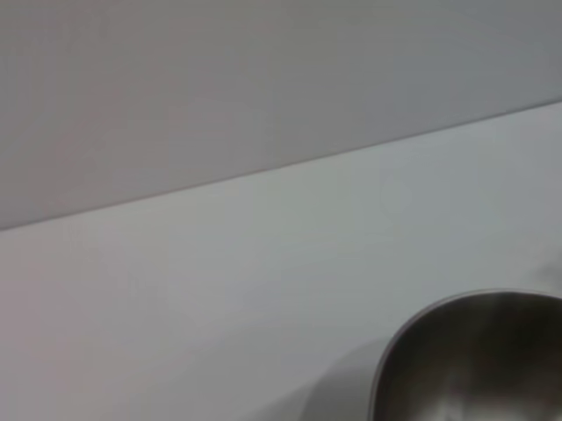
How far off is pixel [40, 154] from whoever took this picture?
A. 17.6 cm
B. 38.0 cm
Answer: B.
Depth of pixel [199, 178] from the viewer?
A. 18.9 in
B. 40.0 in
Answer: A.
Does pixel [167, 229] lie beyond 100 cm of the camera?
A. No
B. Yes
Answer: A.
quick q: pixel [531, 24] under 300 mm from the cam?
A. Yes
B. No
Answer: B.
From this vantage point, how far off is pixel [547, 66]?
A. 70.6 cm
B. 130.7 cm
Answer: A.
